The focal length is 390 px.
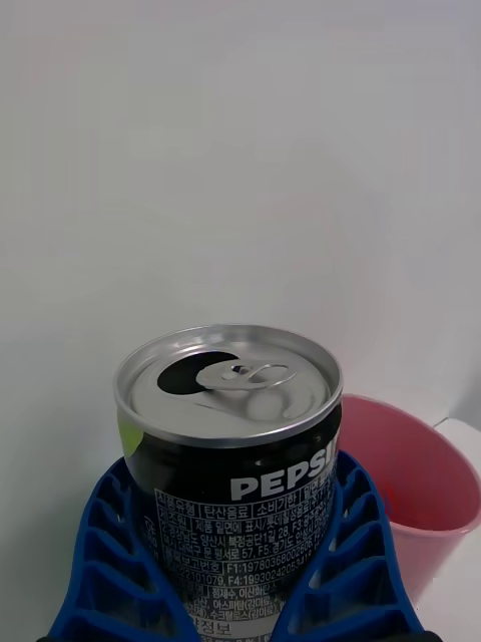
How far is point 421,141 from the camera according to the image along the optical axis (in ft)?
1.06

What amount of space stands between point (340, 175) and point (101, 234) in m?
0.17

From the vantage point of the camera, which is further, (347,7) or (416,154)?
(416,154)

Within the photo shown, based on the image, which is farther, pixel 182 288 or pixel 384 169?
pixel 384 169

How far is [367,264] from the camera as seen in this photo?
1.149 feet

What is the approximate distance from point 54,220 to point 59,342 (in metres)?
0.06

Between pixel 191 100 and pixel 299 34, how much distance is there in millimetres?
75

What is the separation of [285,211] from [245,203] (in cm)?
3.6

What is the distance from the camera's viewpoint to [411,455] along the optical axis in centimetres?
39.9

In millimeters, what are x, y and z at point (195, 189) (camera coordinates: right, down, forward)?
(-23, -71, 209)

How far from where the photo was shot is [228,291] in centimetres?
25.7

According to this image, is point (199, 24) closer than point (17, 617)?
Yes

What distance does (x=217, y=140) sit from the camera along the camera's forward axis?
0.20m

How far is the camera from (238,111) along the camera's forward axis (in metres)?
0.20

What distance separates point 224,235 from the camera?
9.25 inches

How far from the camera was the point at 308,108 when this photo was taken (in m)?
0.23

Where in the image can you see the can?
(231, 460)

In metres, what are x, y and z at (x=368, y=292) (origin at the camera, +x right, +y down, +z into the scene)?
(0.122, -0.029, 0.373)
